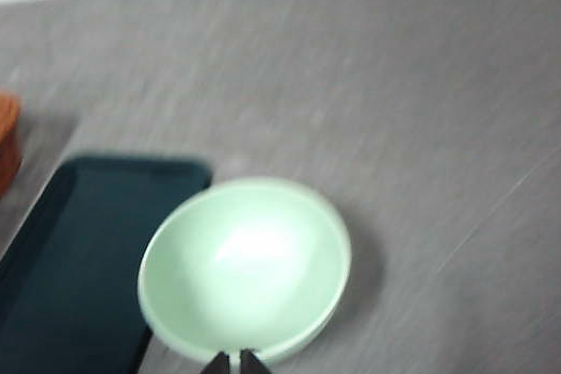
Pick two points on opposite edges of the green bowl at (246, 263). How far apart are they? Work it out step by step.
Real span: about 13.6 cm
Opposite edges: (140, 271), (348, 271)
Span in the image = 348 - 140 = 208 px
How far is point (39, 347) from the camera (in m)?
0.37
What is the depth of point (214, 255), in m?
0.38
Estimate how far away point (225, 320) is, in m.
0.35
